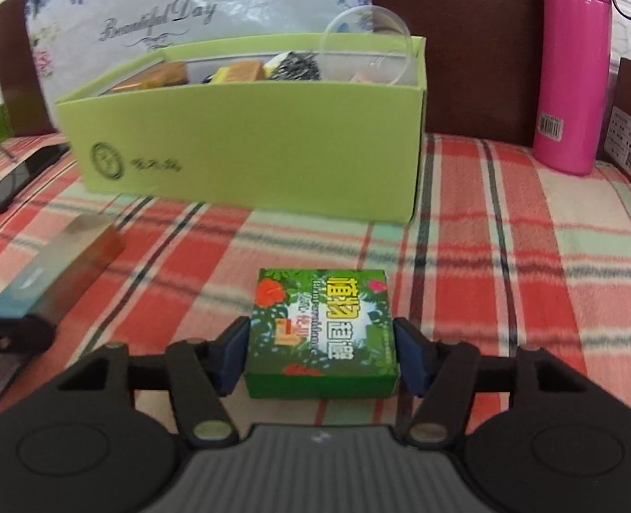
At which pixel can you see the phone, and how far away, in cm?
(20, 177), 30.9 cm

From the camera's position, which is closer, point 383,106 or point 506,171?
point 383,106

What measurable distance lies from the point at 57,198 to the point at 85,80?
0.220 m

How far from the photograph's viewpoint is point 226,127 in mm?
202

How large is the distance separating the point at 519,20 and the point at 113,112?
13.50 inches

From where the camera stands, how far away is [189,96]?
19.1 centimetres

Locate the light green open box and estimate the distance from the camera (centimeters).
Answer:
(245, 128), 19.8 centimeters

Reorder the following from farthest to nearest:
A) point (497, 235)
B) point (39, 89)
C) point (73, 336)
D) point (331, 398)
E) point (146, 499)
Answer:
point (39, 89), point (497, 235), point (73, 336), point (331, 398), point (146, 499)

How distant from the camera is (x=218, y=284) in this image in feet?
0.641

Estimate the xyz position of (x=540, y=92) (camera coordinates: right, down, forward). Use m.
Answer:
(0.197, -0.141, 0.255)

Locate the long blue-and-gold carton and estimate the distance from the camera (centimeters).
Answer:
[57, 271], 17.0 centimeters

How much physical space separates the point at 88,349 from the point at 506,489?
0.188m

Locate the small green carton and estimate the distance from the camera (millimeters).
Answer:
[322,335], 130 millimeters

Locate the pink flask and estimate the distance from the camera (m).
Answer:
[572,58], 0.206 m

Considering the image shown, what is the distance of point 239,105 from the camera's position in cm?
18.9

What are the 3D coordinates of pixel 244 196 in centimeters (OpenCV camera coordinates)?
(-4.7, -3.9, 23.7)

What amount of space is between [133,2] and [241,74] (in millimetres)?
230

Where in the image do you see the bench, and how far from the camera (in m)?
[517, 261], 0.191 m

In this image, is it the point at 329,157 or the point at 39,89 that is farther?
the point at 39,89

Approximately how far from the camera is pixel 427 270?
19.5cm

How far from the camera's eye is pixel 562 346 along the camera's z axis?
148mm

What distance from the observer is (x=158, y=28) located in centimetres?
32.1

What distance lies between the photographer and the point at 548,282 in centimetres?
17.7
